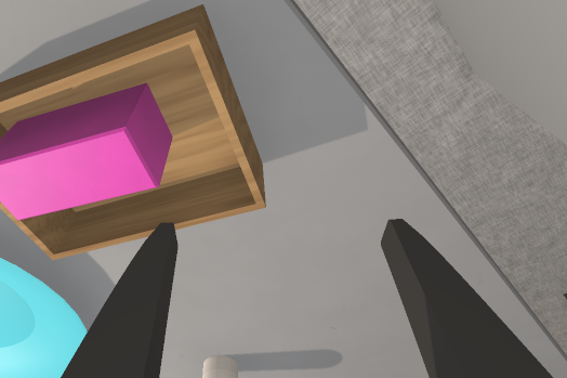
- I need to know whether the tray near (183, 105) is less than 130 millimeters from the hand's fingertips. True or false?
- true
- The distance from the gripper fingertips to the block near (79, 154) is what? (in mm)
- 92 millimeters
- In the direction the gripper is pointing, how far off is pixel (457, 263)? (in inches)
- 3 inches
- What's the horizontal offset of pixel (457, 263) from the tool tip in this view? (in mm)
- right: 151 millimeters
